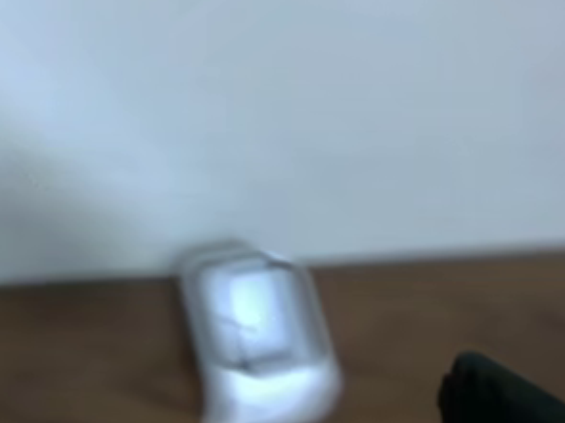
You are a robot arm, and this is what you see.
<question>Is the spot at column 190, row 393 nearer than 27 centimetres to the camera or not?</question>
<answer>no</answer>
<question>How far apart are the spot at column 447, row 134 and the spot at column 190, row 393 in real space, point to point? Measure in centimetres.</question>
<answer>29.1</answer>
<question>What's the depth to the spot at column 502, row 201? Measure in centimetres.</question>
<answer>63.1</answer>
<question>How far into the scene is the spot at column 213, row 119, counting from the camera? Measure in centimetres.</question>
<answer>42.2</answer>
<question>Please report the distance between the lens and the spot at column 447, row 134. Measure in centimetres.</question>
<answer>51.5</answer>
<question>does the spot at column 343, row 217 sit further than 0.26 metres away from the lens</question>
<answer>yes</answer>
